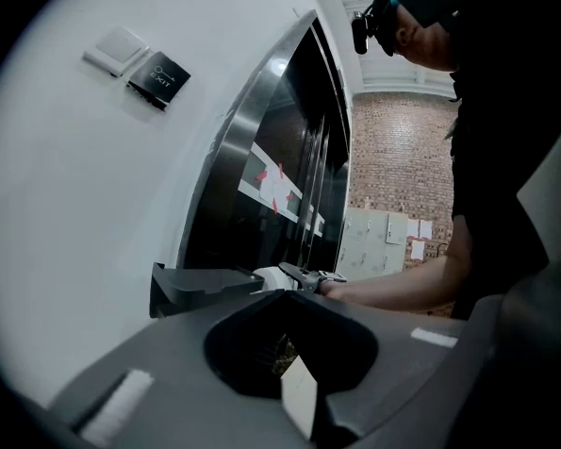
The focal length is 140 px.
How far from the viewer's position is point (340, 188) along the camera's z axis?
1.809m

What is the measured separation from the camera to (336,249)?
1632 mm

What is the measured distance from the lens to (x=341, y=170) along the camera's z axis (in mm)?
1865

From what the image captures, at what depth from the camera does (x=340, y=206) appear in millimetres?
1750
